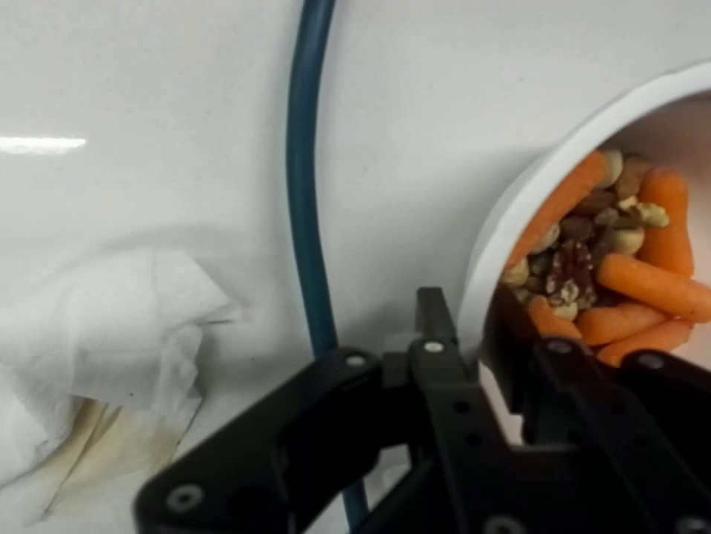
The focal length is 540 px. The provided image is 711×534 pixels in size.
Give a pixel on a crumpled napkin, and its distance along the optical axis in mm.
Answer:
[110,334], 155 mm

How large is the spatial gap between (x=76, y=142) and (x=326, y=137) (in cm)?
7.2

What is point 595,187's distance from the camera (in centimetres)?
18.3

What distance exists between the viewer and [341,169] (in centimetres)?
17.5

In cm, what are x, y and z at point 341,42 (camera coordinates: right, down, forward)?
(-0.4, -6.7, 16.2)

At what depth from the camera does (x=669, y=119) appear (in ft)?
0.55

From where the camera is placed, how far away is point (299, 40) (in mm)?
157

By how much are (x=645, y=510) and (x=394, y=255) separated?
126 millimetres

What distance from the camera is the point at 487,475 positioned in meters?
0.08

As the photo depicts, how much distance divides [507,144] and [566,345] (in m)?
0.08

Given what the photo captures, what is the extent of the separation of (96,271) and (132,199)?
0.082ft

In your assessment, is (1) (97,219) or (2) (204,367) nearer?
(1) (97,219)

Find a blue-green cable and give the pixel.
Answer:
[308, 185]

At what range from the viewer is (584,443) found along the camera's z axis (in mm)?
94

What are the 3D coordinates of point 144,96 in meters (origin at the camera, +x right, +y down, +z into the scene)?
(-0.060, -0.049, 0.157)

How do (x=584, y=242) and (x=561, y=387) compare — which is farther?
(x=584, y=242)

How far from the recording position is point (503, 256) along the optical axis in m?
0.13

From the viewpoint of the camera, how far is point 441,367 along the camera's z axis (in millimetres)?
119

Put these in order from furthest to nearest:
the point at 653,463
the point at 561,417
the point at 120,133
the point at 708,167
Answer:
1. the point at 708,167
2. the point at 120,133
3. the point at 561,417
4. the point at 653,463
